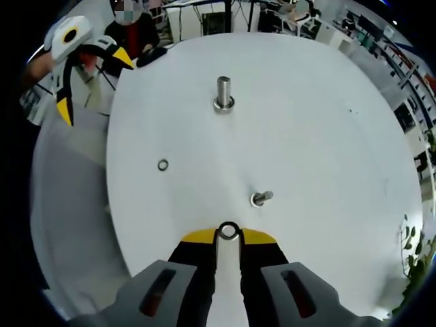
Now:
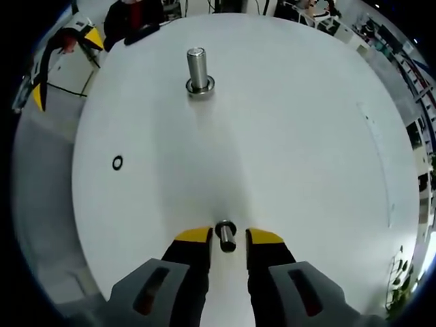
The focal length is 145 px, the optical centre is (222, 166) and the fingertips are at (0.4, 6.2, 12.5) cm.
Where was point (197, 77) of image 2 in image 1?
[222, 96]
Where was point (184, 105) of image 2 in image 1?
[211, 118]
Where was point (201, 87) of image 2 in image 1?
[225, 104]
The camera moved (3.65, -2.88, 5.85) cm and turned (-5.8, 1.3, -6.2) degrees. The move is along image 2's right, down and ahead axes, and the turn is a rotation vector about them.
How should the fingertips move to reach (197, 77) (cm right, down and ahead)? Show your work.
Same point in image 1: (222, 96)
Lens distortion: too large to triangulate
Depth ≈ 13.4 cm
Right of the camera ≈ -2.8 cm
Down from the camera ≈ -9.7 cm
From the fingertips = (right, down, depth) − fingertips = (-2.8, -9.7, 13.4) − (0.4, 6.2, 12.5) = (-3.2, -15.9, 0.9) cm
Is that point where the fingertips would close? no
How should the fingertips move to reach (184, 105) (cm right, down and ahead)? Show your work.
Same point in image 1: (211, 118)
Lens distortion: too large to triangulate
Depth ≈ 16.6 cm
Right of the camera ≈ -4.9 cm
Down from the camera ≈ -7.7 cm
From the fingertips = (right, down, depth) − fingertips = (-4.9, -7.7, 16.6) − (0.4, 6.2, 12.5) = (-5.3, -13.9, 4.1) cm
Is that point where the fingertips would close? no
